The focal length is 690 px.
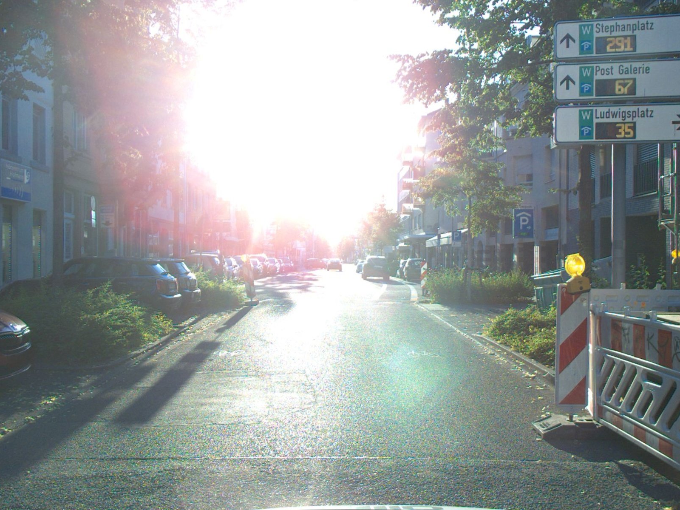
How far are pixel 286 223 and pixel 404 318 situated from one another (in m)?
60.5

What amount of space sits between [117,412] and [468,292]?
17438 millimetres

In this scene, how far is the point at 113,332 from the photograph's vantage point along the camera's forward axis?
33.8 feet

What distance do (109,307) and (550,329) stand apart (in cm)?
700

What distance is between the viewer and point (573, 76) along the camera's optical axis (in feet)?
30.9

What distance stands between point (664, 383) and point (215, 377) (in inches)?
221

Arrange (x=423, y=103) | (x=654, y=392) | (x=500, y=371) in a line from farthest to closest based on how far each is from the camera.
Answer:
(x=423, y=103)
(x=500, y=371)
(x=654, y=392)

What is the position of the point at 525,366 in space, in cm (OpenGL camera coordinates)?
(259, -149, -954)

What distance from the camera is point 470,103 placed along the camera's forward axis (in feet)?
46.8

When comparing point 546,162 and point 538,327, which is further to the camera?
point 546,162

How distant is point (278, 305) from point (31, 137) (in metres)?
10.1

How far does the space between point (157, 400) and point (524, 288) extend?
58.6 feet

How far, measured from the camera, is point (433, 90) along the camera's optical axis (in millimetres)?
12552

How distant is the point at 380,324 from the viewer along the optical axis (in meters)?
15.4

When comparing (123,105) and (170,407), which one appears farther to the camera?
(123,105)

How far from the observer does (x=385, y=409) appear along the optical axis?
270 inches

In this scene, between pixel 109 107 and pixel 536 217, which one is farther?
pixel 536 217

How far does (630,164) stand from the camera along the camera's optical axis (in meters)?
23.0

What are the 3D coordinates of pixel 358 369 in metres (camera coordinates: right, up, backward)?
(0.26, -1.47, -9.24)

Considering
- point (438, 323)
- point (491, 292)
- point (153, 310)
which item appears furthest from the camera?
point (491, 292)

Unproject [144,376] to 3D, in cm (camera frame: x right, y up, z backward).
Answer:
(-260, -154, -922)

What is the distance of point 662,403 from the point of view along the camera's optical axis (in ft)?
16.4

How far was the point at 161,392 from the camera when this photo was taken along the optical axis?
316 inches
